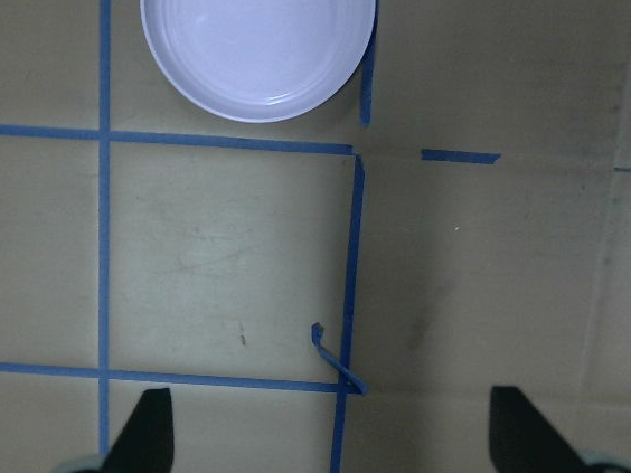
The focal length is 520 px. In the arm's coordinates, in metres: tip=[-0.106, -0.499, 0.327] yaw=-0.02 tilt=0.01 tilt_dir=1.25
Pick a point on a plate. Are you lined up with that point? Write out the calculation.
Plate: pixel (257, 22)
Spot straight below the gripper: (308, 228)
Error right in the image ≈ -0.042 m
Error up in the image ≈ 0.190 m
Image right, in the arm's axes = (cos(yaw), sin(yaw)) = (cos(-0.02), sin(-0.02)) = (1.000, -0.020)
Image up, in the arm's axes = (-sin(yaw), cos(yaw)) = (0.020, 1.000)
Move = error right × image right + error up × image up = -0.042 × (1.000, -0.020) + 0.190 × (0.020, 1.000) = (-0.038, 0.191) m
Target = tip + move = (-0.106, -0.499) + (-0.038, 0.191) = (-0.144, -0.308) m
Length of the move = √((-0.038)² + 0.191²) = 0.195 m
Lined up (within 0.02 m)? 0.195 ≥ 0.02, so no
